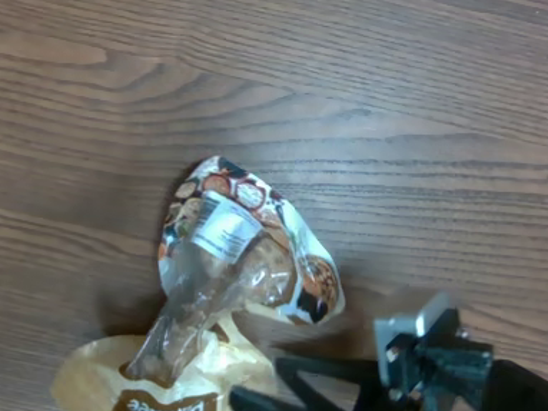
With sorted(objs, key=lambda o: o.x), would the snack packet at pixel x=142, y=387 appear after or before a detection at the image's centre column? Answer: before
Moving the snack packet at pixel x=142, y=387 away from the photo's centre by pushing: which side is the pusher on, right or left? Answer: right
